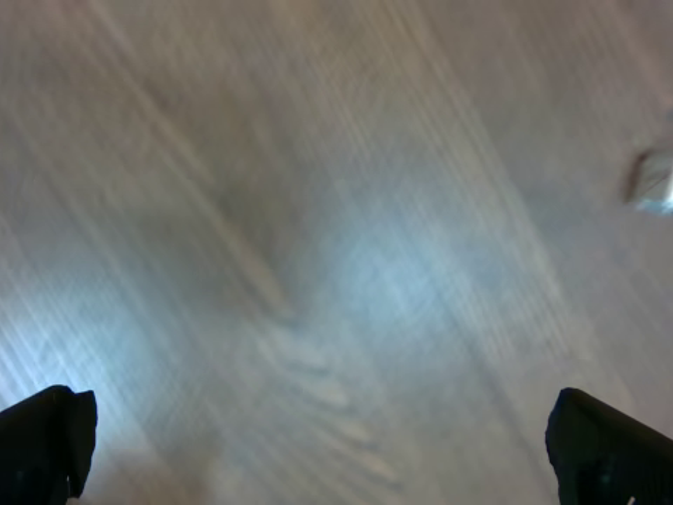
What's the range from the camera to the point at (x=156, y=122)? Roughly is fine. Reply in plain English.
About 26 cm.

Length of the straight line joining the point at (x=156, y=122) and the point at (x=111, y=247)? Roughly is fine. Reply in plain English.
Roughly 8 cm.

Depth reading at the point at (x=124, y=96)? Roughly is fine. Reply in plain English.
Close to 26 cm.

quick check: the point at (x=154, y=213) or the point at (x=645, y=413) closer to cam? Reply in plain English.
It looks like the point at (x=154, y=213) is nearer.

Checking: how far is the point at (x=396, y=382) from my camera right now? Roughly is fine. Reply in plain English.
30 cm from the camera.

